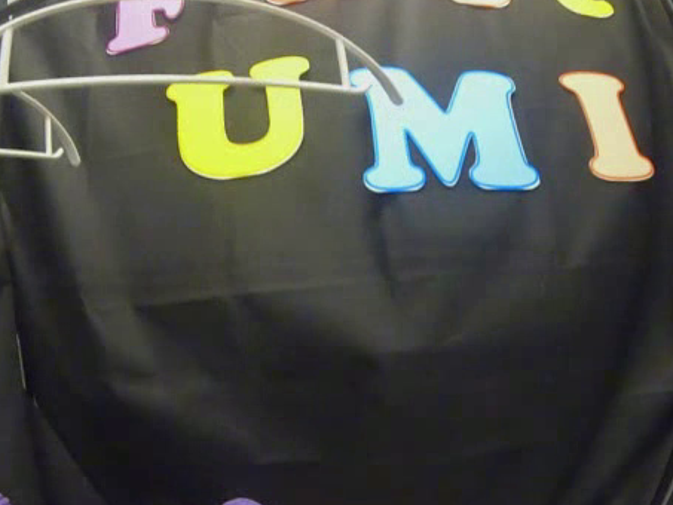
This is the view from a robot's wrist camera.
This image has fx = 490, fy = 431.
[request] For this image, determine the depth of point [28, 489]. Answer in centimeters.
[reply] Maybe 83.7 centimeters.
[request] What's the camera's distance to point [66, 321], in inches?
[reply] Around 35.5 inches.
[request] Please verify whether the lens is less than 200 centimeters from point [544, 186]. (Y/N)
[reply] Y
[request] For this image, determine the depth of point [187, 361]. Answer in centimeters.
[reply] Somewhere near 84.8 centimeters.
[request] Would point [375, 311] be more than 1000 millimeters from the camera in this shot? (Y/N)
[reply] N
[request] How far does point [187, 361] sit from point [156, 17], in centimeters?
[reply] That's roughly 96.4 centimeters.
